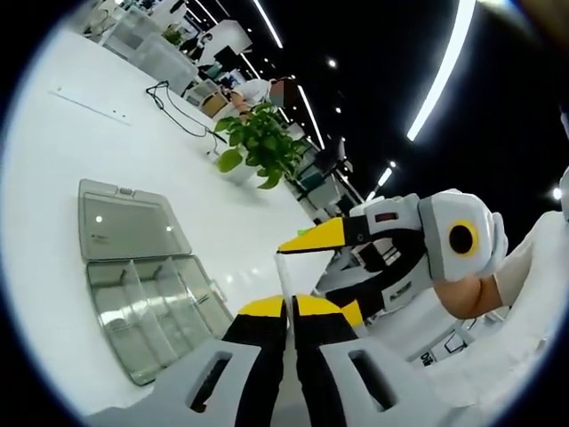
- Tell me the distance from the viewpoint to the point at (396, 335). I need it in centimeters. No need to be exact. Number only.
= 150
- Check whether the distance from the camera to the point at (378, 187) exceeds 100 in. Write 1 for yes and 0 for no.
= 1
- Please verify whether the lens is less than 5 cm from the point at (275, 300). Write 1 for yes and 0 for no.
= 0
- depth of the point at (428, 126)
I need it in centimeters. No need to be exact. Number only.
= 221
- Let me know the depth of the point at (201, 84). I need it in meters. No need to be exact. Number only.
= 1.95
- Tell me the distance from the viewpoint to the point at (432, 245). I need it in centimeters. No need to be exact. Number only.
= 12
